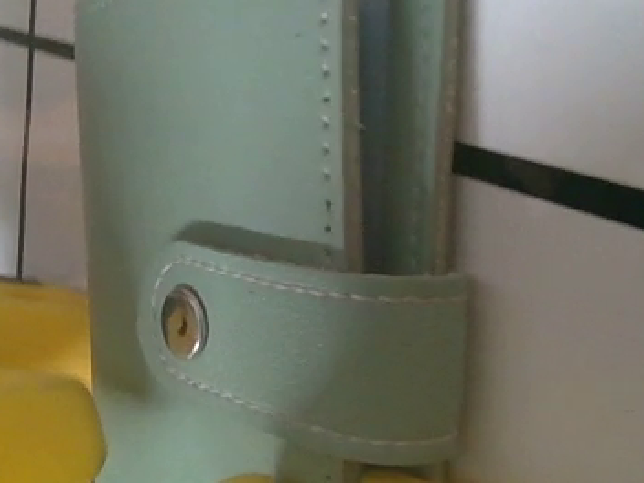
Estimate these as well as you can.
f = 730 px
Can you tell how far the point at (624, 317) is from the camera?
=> Approx. 0.075m
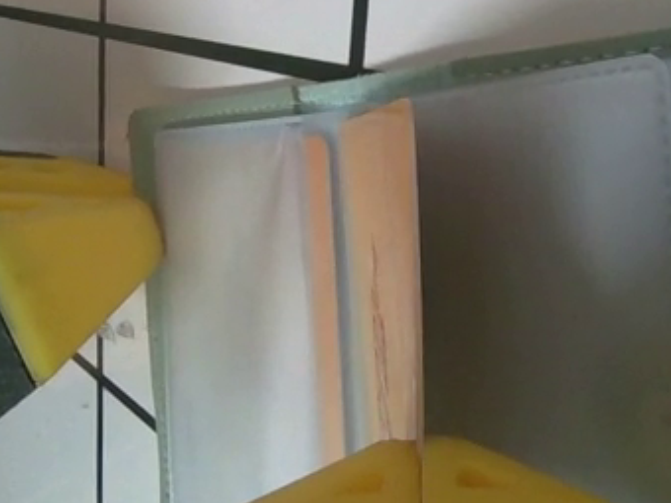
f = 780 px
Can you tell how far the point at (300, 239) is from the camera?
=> Approx. 0.148m
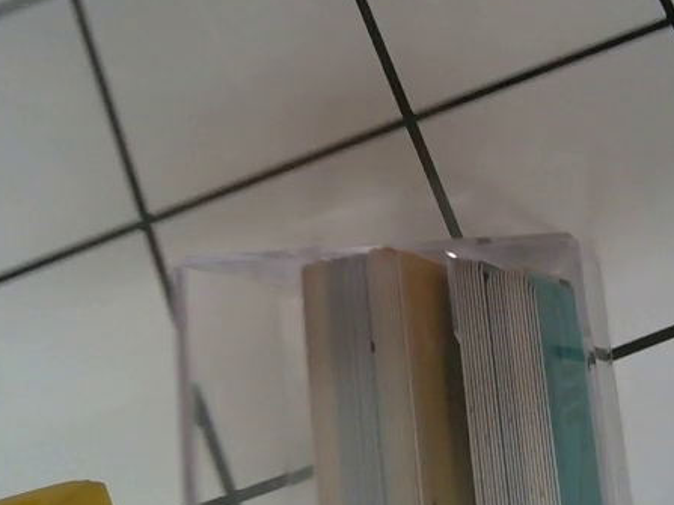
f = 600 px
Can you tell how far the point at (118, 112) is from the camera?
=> Approx. 0.227m
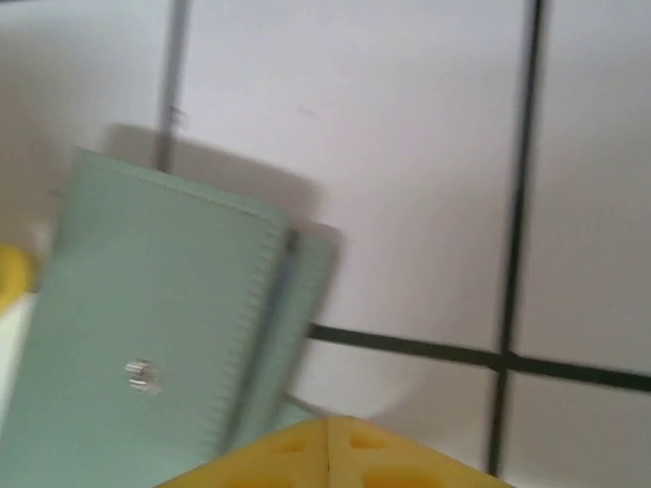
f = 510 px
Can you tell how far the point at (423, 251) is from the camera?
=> Approx. 0.123m
